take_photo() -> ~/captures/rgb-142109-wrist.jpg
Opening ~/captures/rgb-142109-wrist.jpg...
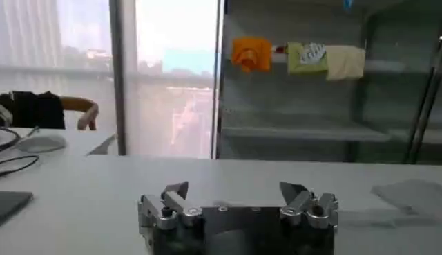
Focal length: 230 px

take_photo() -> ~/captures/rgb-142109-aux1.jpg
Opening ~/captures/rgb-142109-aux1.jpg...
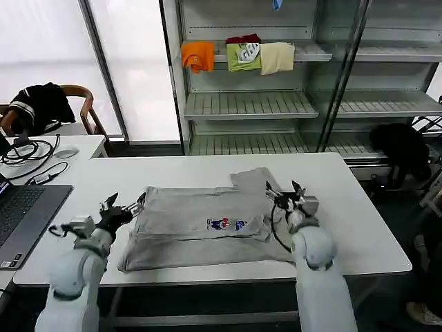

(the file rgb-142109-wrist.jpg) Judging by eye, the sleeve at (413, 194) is 0.5 m from the camera.
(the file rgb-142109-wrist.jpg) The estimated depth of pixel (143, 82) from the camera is 1.6 m.
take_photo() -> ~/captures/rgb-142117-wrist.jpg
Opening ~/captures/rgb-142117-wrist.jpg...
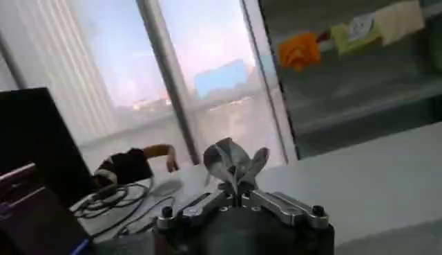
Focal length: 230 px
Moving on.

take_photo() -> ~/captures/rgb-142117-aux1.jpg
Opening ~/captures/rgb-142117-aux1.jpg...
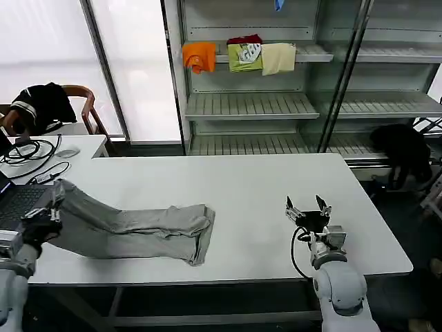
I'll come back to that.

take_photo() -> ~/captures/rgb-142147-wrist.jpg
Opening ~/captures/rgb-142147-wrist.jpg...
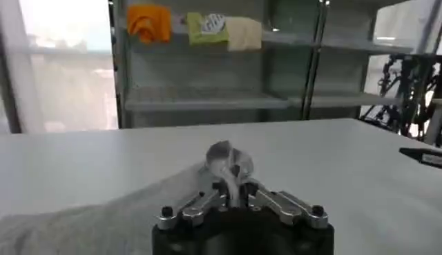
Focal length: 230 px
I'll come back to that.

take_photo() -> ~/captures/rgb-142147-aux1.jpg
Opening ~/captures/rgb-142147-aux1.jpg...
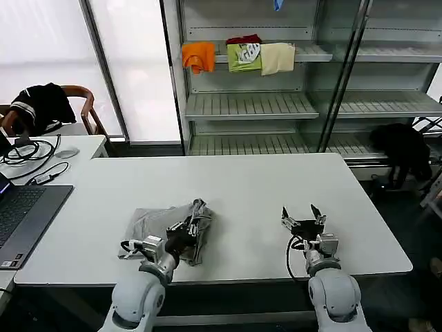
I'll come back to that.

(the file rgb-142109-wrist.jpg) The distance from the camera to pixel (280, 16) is 1.4 m.
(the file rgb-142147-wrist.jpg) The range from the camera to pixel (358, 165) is 0.5 m.
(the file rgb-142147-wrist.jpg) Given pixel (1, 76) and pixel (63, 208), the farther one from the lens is pixel (1, 76).
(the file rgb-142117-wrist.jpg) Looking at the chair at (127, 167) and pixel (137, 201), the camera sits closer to pixel (137, 201).
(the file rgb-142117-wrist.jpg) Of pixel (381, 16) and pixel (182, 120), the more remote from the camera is pixel (182, 120).
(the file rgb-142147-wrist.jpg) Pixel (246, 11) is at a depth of 1.5 m.
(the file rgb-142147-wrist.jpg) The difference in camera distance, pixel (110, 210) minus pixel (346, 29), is -1.5 m.
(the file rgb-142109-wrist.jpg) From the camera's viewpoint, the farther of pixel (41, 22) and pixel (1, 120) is pixel (41, 22).
